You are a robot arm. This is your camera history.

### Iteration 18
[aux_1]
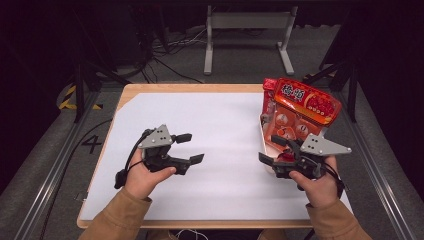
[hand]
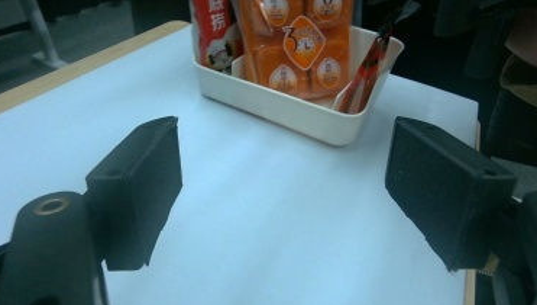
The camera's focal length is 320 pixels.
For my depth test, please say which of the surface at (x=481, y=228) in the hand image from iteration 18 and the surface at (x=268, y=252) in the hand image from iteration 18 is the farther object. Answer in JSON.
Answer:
{"value": "surface at (x=268, y=252) in the hand image from iteration 18"}

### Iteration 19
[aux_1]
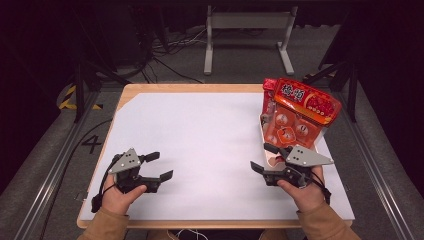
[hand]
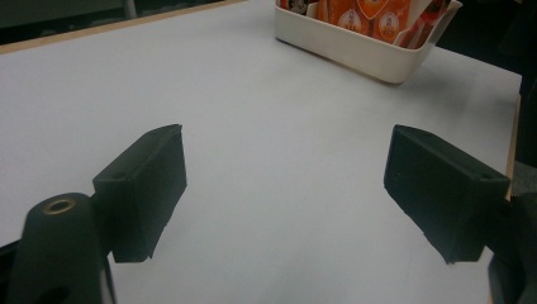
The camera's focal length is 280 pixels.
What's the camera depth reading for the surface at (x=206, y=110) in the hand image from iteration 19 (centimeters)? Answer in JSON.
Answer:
{"value_cm": 28.4}
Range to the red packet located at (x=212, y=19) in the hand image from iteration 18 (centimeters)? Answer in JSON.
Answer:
{"value_cm": 35.1}
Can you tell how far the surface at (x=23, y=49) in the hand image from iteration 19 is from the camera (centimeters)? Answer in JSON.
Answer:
{"value_cm": 33.1}
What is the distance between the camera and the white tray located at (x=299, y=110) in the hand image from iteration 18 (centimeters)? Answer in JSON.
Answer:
{"value_cm": 34.9}
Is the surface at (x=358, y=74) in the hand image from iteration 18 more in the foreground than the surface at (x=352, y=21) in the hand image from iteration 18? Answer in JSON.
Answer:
{"value": true}
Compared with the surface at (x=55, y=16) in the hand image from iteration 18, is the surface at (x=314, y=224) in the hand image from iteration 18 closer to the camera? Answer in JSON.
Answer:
{"value": true}
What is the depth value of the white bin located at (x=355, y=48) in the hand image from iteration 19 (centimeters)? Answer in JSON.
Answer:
{"value_cm": 36.2}
